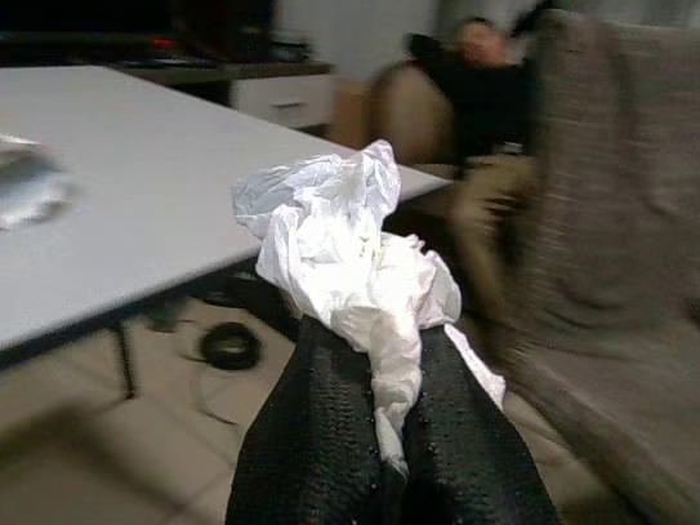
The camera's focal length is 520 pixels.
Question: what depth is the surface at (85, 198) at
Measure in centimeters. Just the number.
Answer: 39.4

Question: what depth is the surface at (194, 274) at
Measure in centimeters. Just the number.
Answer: 31.8

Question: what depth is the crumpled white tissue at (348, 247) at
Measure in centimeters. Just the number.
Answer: 9.4

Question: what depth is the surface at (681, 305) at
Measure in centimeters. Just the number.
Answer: 90.8

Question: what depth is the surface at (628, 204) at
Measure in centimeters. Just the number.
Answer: 83.1

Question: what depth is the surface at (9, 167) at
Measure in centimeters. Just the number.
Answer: 36.0

